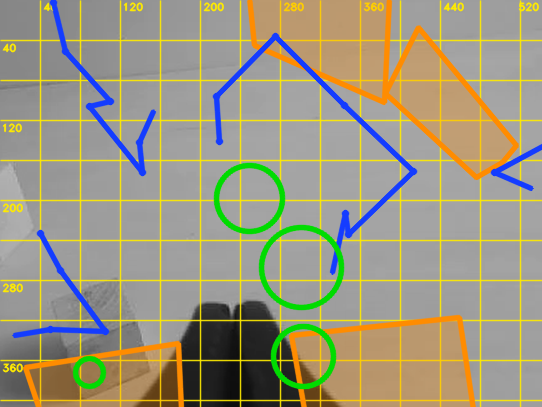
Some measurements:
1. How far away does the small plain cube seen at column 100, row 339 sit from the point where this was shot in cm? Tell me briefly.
I'd say 31.4 centimetres.
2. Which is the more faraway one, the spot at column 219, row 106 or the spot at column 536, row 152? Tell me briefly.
My answer is the spot at column 219, row 106.
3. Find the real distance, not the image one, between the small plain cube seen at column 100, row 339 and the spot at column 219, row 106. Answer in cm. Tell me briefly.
Estimated: 33.7 centimetres.
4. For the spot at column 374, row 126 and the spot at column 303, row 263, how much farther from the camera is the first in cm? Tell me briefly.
It's 14.5 centimetres farther away.
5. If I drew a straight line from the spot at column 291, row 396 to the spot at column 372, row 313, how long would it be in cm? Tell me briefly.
They're about 29.6 centimetres apart.
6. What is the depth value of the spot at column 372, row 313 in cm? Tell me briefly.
Around 37.2 centimetres.
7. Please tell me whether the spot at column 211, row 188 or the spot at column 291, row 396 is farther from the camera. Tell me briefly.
It's the spot at column 211, row 188.
